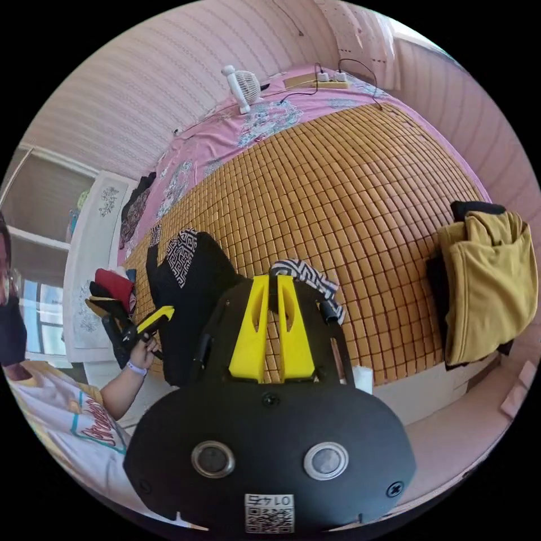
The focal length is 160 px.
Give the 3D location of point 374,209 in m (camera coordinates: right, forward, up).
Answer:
(0.242, 0.294, 0.151)

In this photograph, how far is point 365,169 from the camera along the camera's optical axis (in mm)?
309

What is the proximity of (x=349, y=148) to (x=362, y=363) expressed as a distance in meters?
0.554

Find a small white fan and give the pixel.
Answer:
(242, 90)

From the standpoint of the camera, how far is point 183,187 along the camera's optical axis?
672 mm

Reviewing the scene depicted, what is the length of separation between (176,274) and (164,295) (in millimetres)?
114

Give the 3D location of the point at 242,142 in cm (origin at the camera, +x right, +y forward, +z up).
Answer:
(-11.4, 53.6, 57.7)

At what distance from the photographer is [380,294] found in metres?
0.272

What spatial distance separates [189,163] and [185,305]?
802 millimetres

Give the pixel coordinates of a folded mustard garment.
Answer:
(490, 281)

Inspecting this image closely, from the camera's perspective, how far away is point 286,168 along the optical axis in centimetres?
41.2

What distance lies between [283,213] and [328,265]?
181 millimetres

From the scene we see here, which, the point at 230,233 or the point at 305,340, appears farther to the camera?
the point at 230,233

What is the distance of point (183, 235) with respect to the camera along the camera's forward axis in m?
0.550

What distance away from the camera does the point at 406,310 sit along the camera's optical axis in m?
0.242

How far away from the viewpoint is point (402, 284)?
0.252 metres

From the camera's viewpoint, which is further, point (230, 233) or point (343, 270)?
point (230, 233)

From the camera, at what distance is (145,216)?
883mm

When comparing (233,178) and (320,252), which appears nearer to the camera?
(320,252)

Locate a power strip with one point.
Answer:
(315,81)
